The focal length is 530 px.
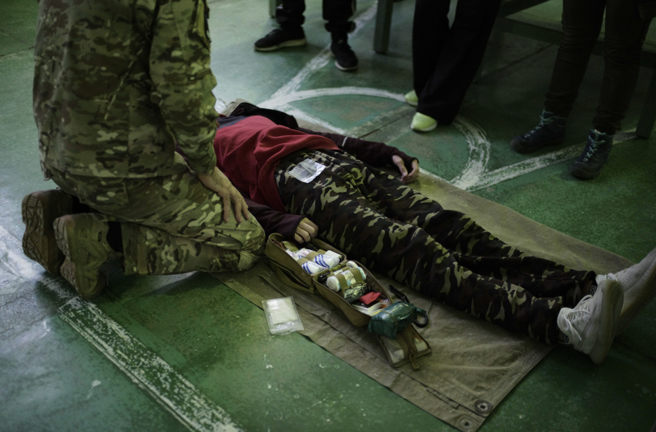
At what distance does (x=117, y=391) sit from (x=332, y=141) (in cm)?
129

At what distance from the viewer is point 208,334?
1.75 m

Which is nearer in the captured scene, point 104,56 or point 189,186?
point 104,56

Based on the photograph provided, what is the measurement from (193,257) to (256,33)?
2.86 meters

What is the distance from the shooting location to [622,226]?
2342mm

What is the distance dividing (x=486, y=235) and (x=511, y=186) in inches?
29.7

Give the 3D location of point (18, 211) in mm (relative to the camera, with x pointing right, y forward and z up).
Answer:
(-1315, 2240, 17)

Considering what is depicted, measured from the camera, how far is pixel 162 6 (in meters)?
1.36

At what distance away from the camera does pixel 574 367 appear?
1.68 m

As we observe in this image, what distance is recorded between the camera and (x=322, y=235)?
1991 millimetres

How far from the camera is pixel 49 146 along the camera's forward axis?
5.23 ft

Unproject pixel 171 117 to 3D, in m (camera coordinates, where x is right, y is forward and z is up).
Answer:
(-0.44, 1.50, 0.28)

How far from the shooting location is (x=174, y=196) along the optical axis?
5.73 ft

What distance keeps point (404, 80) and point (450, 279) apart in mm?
2184

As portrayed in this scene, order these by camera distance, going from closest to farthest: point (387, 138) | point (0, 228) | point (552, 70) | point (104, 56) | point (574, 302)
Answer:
point (104, 56) < point (574, 302) < point (0, 228) < point (387, 138) < point (552, 70)

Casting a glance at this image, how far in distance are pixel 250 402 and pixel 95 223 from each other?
0.79m

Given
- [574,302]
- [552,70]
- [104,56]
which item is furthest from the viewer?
[552,70]

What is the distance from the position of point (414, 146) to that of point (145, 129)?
169 cm

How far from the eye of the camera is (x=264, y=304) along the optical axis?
1.85 m

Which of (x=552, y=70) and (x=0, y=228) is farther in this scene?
(x=552, y=70)

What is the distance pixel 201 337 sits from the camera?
1740 mm

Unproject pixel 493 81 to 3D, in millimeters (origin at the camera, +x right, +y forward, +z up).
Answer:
(1150, 3658, 936)
